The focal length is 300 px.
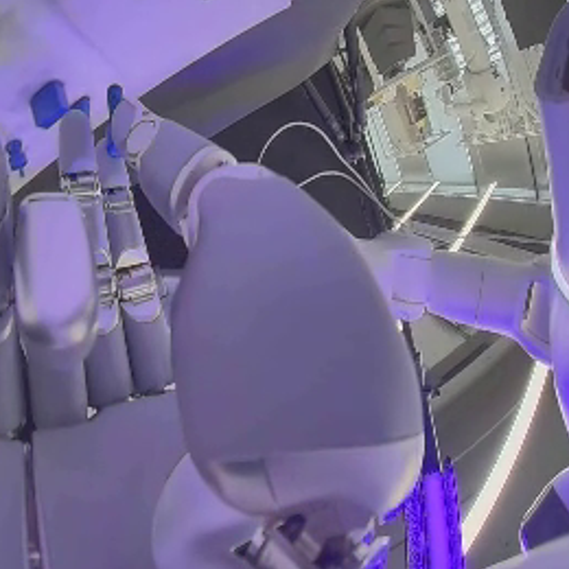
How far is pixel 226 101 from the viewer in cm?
43.5

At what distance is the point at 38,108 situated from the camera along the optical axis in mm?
115

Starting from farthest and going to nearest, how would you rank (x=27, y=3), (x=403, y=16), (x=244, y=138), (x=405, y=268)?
1. (x=403, y=16)
2. (x=244, y=138)
3. (x=405, y=268)
4. (x=27, y=3)

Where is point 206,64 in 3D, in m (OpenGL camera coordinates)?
(-0.069, 0.175, -0.253)

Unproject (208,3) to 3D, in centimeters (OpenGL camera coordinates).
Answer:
(-4.0, 14.9, -15.5)

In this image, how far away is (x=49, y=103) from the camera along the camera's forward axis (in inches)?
4.59

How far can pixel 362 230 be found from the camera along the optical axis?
765mm

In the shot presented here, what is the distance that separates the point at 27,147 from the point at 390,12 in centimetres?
201.3

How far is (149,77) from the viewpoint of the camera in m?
0.203

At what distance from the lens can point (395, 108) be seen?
3219mm

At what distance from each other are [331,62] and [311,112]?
0.129m

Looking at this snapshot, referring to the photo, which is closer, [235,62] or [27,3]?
[27,3]

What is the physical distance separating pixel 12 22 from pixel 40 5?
15 mm

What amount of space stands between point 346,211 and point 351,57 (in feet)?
0.957

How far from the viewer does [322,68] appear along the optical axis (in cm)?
68.9

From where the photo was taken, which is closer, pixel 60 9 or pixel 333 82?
pixel 60 9

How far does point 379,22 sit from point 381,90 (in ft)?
4.844

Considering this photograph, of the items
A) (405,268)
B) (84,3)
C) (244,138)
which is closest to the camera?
(84,3)

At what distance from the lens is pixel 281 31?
0.938 ft

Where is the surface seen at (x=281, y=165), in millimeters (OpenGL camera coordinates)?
(-2, 218, -669)

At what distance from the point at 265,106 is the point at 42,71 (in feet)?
1.940

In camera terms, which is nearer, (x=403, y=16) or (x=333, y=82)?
(x=333, y=82)

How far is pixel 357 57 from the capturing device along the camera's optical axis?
584mm
